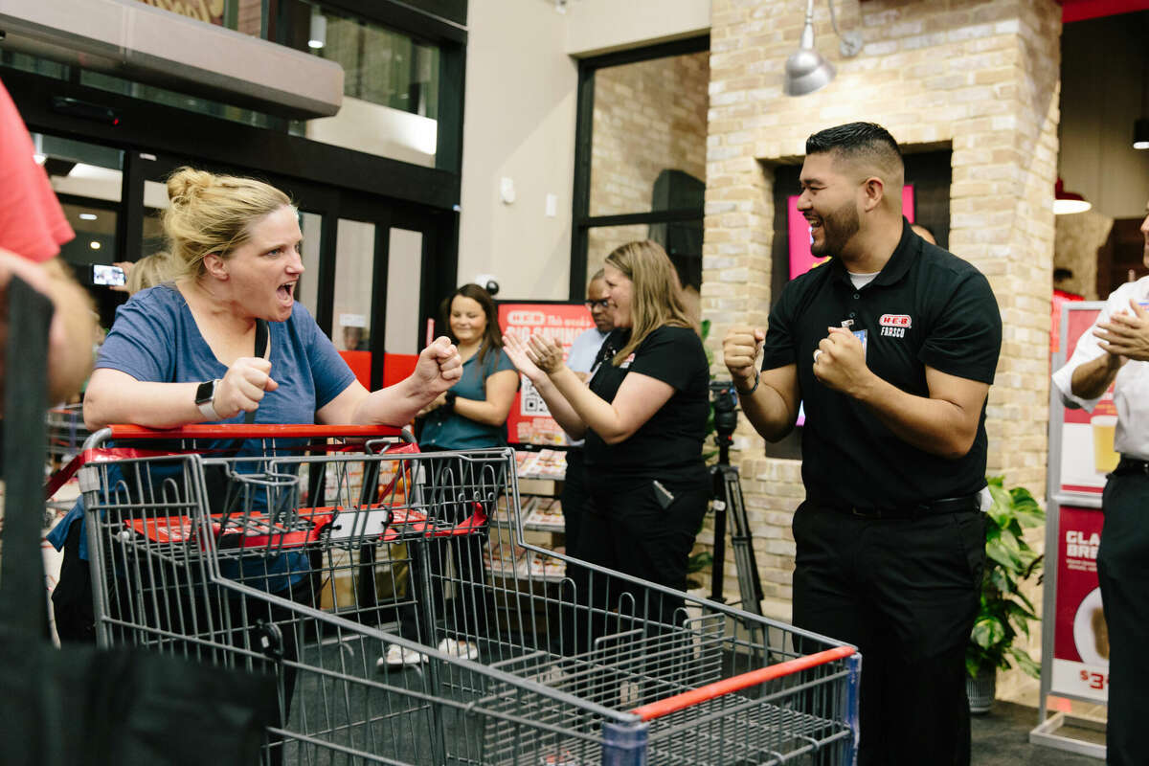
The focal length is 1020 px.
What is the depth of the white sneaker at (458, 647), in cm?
166.8
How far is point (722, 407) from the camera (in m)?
4.180
